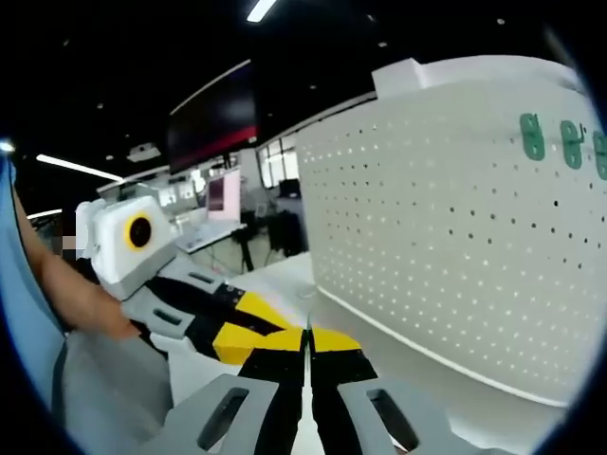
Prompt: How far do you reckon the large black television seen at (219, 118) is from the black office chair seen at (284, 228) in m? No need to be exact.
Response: 2.19 meters.

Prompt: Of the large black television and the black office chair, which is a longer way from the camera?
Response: The black office chair.

